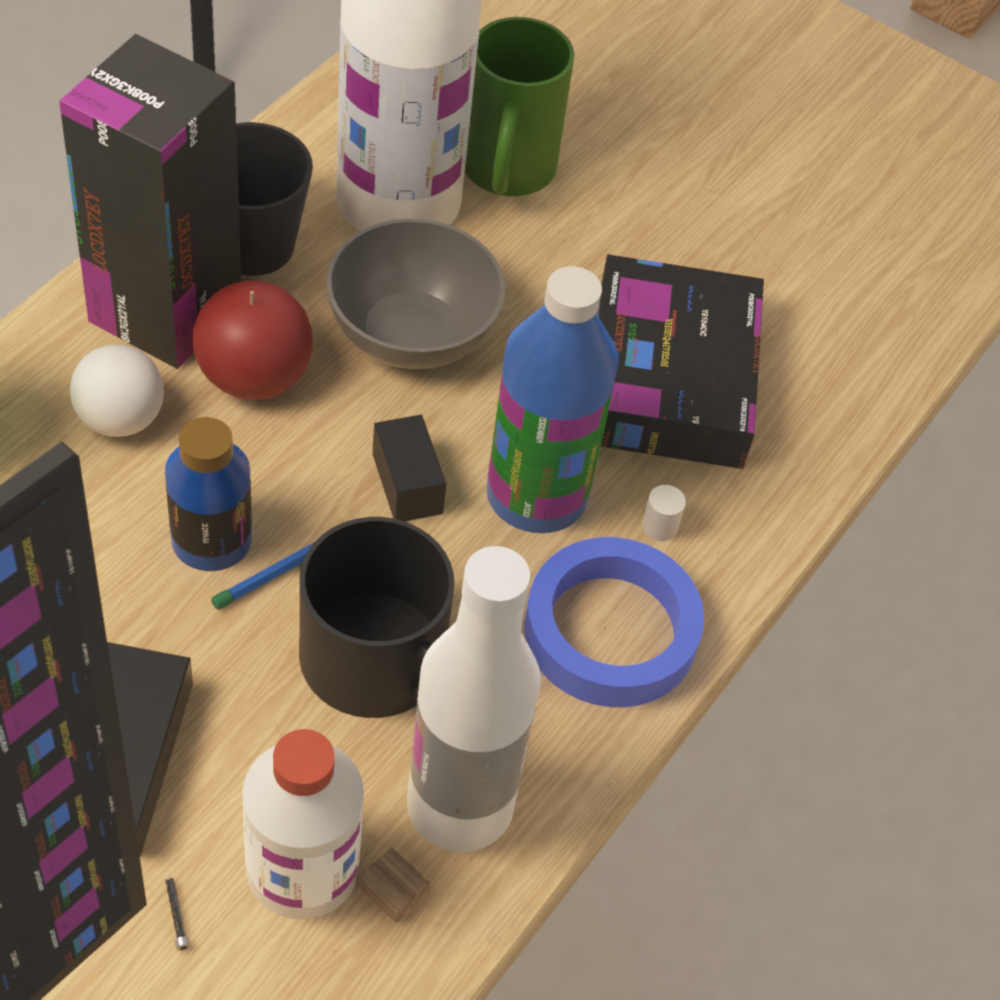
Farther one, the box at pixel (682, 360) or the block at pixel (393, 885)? box
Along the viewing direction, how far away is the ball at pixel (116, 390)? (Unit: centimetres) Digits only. 112.8
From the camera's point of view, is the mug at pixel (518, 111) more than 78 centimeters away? yes
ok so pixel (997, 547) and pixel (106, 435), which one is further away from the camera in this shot pixel (997, 547)
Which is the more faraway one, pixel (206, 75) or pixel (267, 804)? pixel (206, 75)
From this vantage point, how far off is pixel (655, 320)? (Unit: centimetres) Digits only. 121.8
